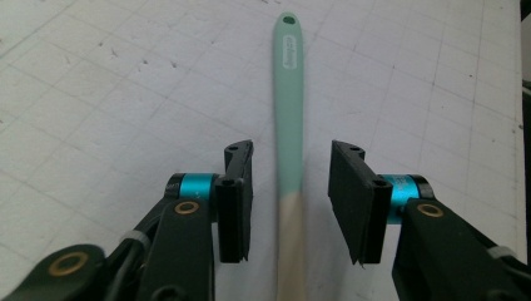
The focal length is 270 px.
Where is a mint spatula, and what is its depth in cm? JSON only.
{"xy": [288, 113], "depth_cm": 12.5}
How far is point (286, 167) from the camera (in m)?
0.11
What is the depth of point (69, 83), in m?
0.12
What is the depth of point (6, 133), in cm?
11.1
